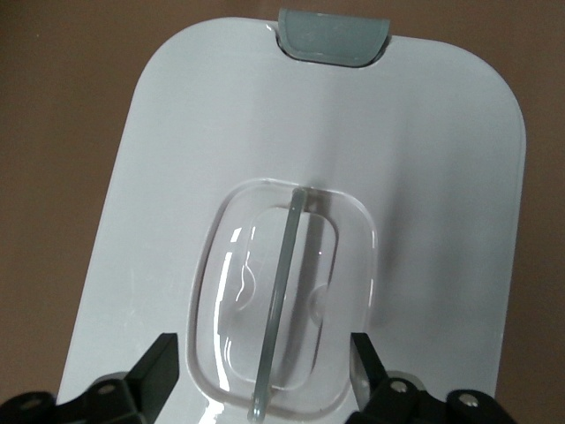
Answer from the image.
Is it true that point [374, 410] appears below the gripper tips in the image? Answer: yes
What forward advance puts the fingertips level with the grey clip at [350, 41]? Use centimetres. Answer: 8.6 cm
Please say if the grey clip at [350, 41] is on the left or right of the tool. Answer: right
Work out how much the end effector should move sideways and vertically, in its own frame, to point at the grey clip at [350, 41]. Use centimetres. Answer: right 5.5 cm / up 17.5 cm
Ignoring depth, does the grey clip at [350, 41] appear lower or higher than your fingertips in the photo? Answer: higher
